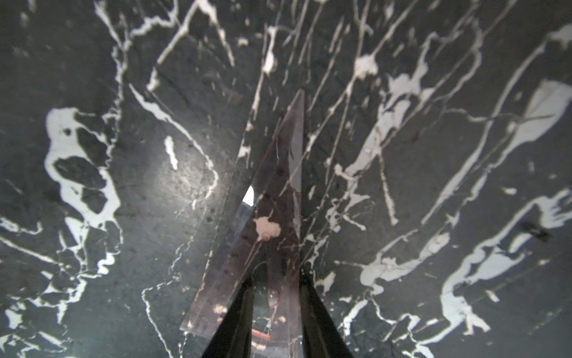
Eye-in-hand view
Query: How much distance separates the camera from the spot at pixel (316, 134)?
Result: roughly 6.8 cm
Query: How far does the camera sit from the spot at pixel (430, 217)?
Result: roughly 8.1 cm
Query: The spot at pixel (441, 205) — depth?
Result: roughly 7.9 cm
Query: Guess how far the spot at pixel (102, 311) is from the lens.
Result: roughly 10.1 cm
Query: the depth at the spot at pixel (121, 93)?
Result: roughly 6.5 cm
Query: For this image, determine the depth of the spot at pixel (342, 227).
Result: roughly 8.2 cm
Query: Give me the range from the camera to the spot at pixel (166, 305).
Result: roughly 10.0 cm
Query: Distance from the spot at pixel (441, 205) to the spot at pixel (342, 227)?
Result: roughly 4.0 cm
